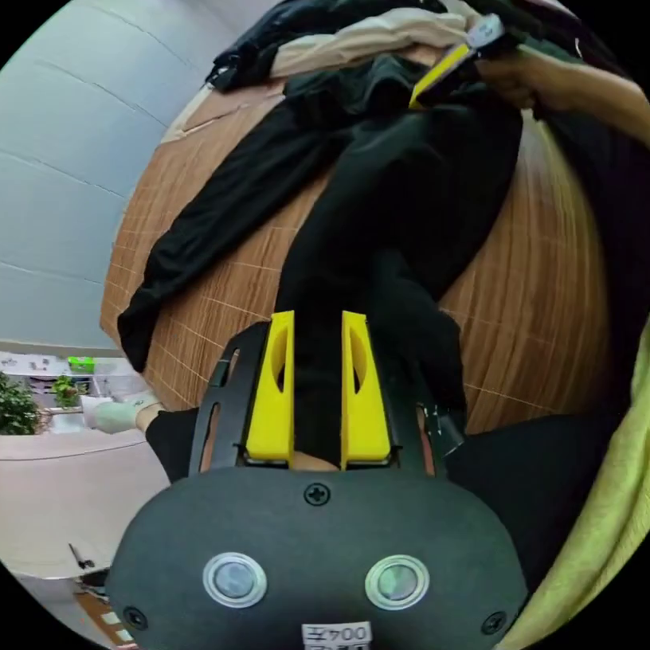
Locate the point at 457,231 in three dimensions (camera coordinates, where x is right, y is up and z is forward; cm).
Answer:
(17.4, 12.0, 25.1)

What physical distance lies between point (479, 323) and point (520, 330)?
6.2 cm

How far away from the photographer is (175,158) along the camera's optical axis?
2.010 ft

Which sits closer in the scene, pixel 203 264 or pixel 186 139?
pixel 203 264

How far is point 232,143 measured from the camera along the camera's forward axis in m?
0.48

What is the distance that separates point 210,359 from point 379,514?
45.2 cm

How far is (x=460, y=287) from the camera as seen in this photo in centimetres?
26.5

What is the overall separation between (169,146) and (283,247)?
0.94m

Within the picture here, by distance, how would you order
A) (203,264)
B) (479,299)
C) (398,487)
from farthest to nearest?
(203,264) > (479,299) > (398,487)

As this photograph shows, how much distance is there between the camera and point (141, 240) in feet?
2.07

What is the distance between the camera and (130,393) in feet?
7.25

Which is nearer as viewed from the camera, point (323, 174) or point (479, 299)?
point (479, 299)

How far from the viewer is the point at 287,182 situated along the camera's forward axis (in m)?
0.35

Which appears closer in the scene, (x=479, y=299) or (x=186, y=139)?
(x=479, y=299)

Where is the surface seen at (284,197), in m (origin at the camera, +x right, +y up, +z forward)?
(-0.073, 0.233, 0.370)

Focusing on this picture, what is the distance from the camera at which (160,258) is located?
18.95 inches

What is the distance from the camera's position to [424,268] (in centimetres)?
26.6

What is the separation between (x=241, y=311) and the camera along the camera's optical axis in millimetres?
396

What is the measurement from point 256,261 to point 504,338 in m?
0.41

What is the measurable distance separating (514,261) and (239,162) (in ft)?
1.84

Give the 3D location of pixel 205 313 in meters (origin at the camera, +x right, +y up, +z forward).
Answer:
(-0.250, 0.023, 0.436)

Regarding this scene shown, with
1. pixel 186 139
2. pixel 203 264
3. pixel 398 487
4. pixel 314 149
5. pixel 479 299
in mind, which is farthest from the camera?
pixel 186 139

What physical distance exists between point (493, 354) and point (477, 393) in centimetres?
5.6
